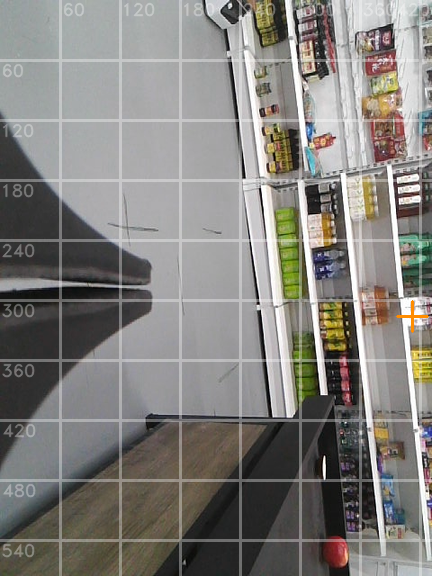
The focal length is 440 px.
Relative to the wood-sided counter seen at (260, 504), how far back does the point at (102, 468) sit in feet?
1.4 feet.
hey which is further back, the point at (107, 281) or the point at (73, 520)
The point at (73, 520).
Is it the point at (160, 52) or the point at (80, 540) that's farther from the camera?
The point at (160, 52).
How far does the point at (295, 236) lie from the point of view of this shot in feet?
11.0 feet.
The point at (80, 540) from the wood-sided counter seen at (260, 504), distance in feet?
1.4 feet.
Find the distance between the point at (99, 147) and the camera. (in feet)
5.5 feet.
